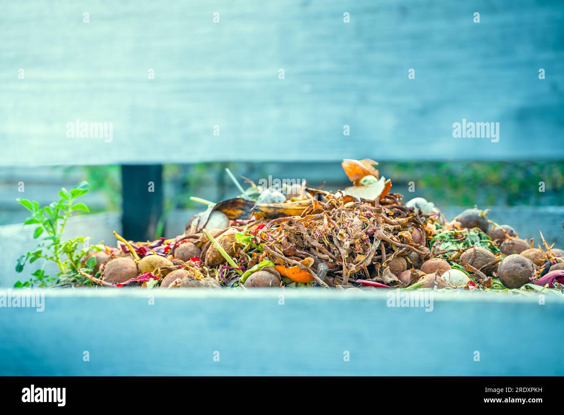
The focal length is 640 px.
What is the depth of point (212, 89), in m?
1.00
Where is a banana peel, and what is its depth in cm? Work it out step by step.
Pixel: (280, 209)
Edges: (252, 212), (310, 205)
Size in pixels = √((310 − 252)² + (212 − 205)²) = 58 px
True size ≈ 9.8 cm
Depth = focal length × true size / size in pixels = 640 × 9.8 / 58 = 108.1 cm
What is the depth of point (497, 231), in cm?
120.1
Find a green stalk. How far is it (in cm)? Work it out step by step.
Pixel: (222, 251)
Edges: (203, 229), (242, 274)
Size in pixels = √((242 − 203)² + (274 − 229)²) = 60 px
True size ≈ 9.2 cm
Depth = focal length × true size / size in pixels = 640 × 9.2 / 60 = 98.1 cm
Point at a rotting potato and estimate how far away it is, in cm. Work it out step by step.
Pixel: (199, 283)
Edges: (180, 282), (219, 283)
Size in pixels = √((219 − 180)² + (283 − 282)²) = 39 px
True size ≈ 5.5 cm
Depth = focal length × true size / size in pixels = 640 × 5.5 / 39 = 90.3 cm
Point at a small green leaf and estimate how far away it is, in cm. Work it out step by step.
Pixel: (255, 270)
Edges: (239, 280), (270, 261)
Size in pixels = √((270 − 239)² + (280 − 261)²) = 36 px
True size ≈ 5.3 cm
Depth = focal length × true size / size in pixels = 640 × 5.3 / 36 = 94.2 cm
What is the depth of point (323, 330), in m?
0.77
